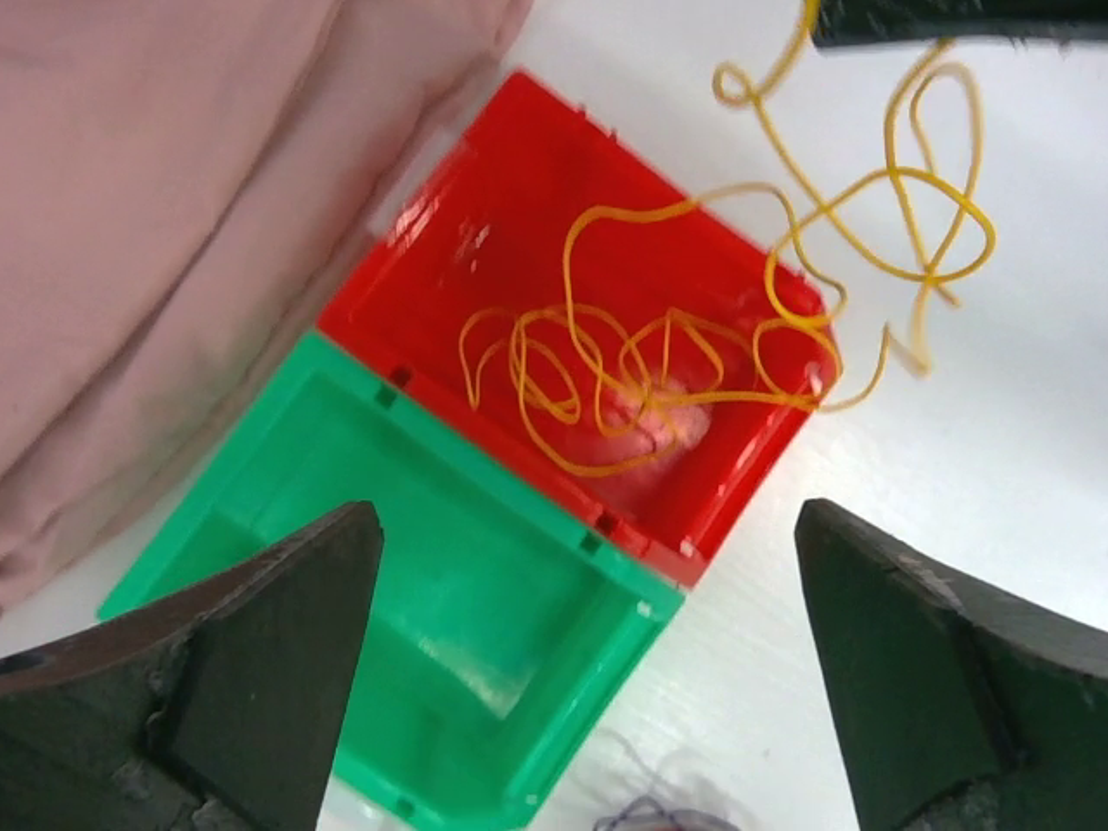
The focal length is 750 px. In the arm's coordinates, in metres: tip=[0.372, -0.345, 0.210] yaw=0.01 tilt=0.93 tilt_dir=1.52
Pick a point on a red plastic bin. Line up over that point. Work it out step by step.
Red plastic bin: at (464, 258)
Where the gripper would land: (561, 484)
Offset right in the image ≈ -0.040 m
Offset up in the image ≈ 0.097 m
Image right, in the arm's axes = (cos(yaw), sin(yaw)) = (cos(0.01), sin(0.01)) = (1.000, 0.010)
Image up, in the arm's axes = (-sin(yaw), cos(yaw)) = (-0.010, 1.000)
Move = offset right × image right + offset up × image up = -0.040 × (1.000, 0.010) + 0.097 × (-0.010, 1.000) = (-0.041, 0.097) m
Target = tip + move = (0.372, -0.345) + (-0.041, 0.097) = (0.331, -0.248) m
Distance to move = √((-0.041)² + 0.097²) = 0.105 m
Lined up already (within 0.02 m)? 0.105 ≥ 0.02, so no
